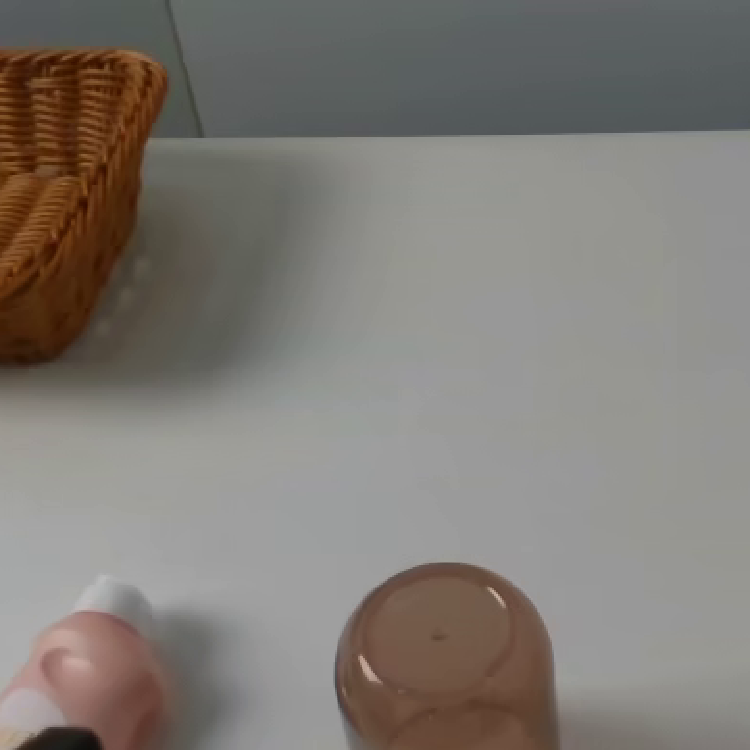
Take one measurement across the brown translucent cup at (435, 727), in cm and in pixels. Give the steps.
True span ≈ 6.0 cm
Opposite edges: (347, 735), (556, 717)
Span in pixels = √((556 - 347)² + (735 - 717)²) = 210 px
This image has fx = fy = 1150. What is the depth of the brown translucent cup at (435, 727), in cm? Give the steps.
Depth = focal length · true span / span in pixels = 1150 · 6.0 / 210 = 32.9 cm
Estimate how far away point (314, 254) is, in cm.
59.1
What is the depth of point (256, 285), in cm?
57.6
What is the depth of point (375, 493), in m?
0.482
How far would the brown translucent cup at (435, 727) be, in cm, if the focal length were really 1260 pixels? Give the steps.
Depth = focal length · true span / span in pixels = 1260 · 6.0 / 210 = 36.0 cm
